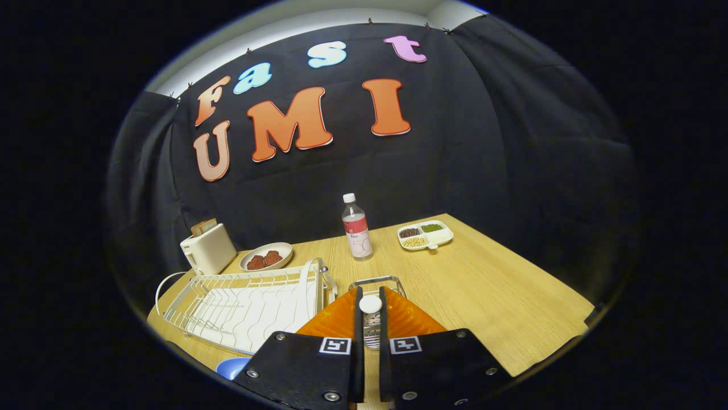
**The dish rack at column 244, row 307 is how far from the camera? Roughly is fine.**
28 cm

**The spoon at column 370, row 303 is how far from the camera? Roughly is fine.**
10 cm

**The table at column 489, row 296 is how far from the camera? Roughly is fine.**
24 cm

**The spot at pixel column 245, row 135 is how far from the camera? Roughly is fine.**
60 cm

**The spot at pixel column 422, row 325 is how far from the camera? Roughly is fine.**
8 cm

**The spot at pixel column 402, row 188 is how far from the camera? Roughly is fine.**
71 cm

